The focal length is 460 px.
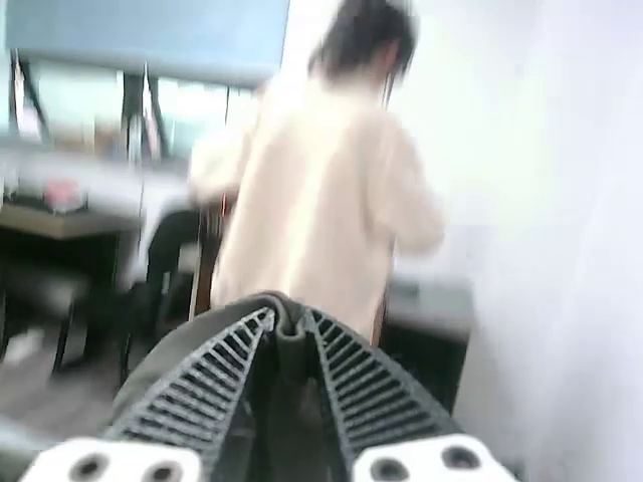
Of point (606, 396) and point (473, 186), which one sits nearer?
point (606, 396)

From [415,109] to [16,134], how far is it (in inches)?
78.82

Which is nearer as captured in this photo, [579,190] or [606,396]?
[606,396]

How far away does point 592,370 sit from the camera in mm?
1307

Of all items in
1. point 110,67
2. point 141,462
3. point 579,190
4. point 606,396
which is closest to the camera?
point 141,462

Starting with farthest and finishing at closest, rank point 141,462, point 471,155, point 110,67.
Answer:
point 110,67 > point 471,155 > point 141,462

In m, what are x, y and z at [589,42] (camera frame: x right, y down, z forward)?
(0.869, -0.617, 1.453)

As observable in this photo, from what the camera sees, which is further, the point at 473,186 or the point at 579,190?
the point at 473,186

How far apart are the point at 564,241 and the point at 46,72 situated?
248.1 centimetres

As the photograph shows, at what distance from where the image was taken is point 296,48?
6.093 ft

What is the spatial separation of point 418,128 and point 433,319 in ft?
2.41

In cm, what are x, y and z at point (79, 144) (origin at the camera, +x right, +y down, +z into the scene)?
(-117.9, -46.1, 228.8)

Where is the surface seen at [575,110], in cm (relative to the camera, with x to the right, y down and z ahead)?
(84.7, -41.1, 149.9)

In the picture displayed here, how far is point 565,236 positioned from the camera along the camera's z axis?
1.53 meters

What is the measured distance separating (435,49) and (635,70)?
65.2cm

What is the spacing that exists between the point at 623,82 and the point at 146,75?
189.7 cm

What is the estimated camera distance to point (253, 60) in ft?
6.51

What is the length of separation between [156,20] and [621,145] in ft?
6.37

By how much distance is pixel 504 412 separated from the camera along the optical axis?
1.67 m

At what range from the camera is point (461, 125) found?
1.72 metres

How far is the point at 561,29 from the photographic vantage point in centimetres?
152.4

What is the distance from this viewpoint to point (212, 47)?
2036mm

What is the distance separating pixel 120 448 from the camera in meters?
0.07
